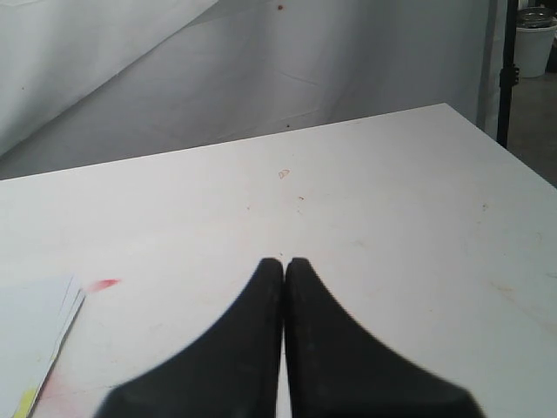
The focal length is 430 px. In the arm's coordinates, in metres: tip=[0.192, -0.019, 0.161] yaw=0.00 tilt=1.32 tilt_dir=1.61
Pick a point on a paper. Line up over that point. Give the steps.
Paper: pixel (35, 334)
Spot straight below the gripper: below the picture
Offset right in the picture ≈ -0.236 m
Offset up in the picture ≈ 0.158 m
Picture right, in the arm's axes = (cos(yaw), sin(yaw)) = (cos(0.00), sin(0.00)) = (1.000, 0.000)
Picture up, in the arm's axes = (-sin(yaw), cos(yaw)) = (0.000, 1.000)
Move = offset right * picture right + offset up * picture up = -0.236 * (1.000, 0.000) + 0.158 * (0.000, 1.000) = (-0.236, 0.158) m
New position = tip + move = (0.192, -0.019) + (-0.236, 0.158) = (-0.044, 0.139) m
Distance to move = sqrt((-0.236)^2 + 0.158^2) = 0.284 m
Lined up before moving (within 0.02 m)? 0.284 >= 0.02, so no
